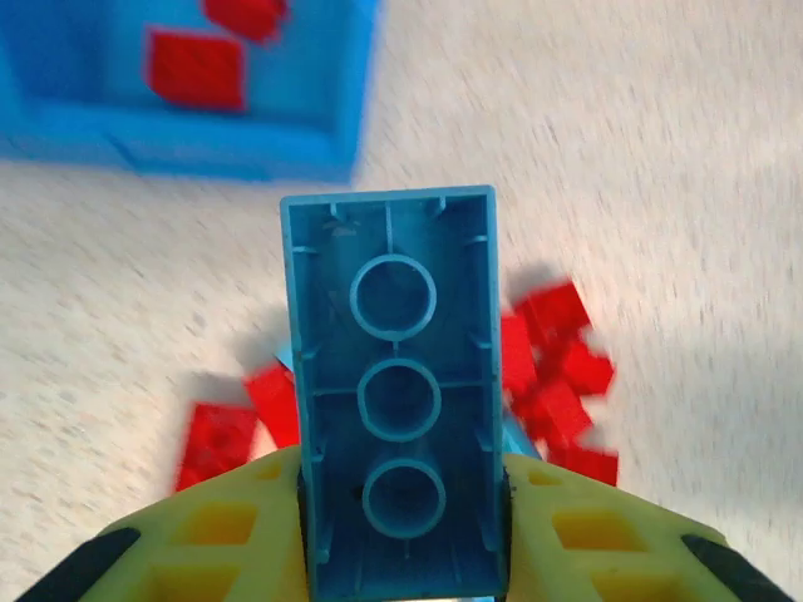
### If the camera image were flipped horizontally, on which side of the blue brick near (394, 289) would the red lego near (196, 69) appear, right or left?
right

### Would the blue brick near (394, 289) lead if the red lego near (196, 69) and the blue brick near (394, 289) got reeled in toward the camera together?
yes

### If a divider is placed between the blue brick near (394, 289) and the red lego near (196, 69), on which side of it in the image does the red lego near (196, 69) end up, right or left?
left

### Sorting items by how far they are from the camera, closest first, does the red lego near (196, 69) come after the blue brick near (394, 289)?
yes

